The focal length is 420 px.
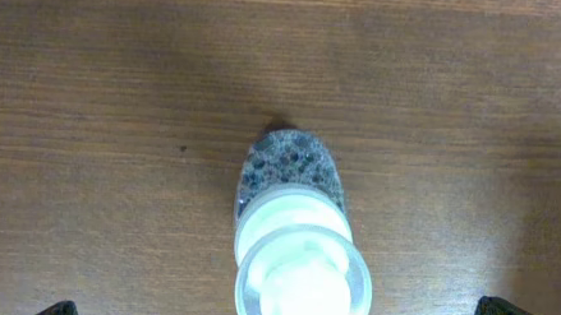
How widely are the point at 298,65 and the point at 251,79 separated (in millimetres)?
31

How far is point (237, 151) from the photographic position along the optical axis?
267 mm

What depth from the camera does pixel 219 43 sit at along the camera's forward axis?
0.865ft

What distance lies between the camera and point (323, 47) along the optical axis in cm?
26.5

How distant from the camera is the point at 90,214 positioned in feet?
0.876

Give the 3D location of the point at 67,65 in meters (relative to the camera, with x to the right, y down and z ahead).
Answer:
(-0.133, -0.057, 0.261)

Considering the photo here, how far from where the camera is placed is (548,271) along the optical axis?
0.910 feet

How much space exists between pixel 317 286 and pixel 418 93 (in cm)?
19.7

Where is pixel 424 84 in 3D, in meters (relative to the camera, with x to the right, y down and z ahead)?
(0.093, -0.047, 0.267)

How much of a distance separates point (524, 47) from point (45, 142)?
1.024 ft

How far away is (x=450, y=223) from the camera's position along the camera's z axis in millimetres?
273

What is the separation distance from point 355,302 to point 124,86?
21.2 centimetres

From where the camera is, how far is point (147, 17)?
0.856ft

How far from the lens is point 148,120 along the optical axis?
265 mm

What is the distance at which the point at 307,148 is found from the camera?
17.0 cm

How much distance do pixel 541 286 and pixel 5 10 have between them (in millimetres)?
392

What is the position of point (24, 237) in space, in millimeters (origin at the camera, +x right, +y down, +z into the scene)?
(-166, 52, 267)

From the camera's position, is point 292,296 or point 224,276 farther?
point 224,276

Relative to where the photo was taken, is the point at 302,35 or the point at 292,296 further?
the point at 302,35

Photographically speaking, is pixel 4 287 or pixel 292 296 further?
pixel 4 287

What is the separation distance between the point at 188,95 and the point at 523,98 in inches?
8.50
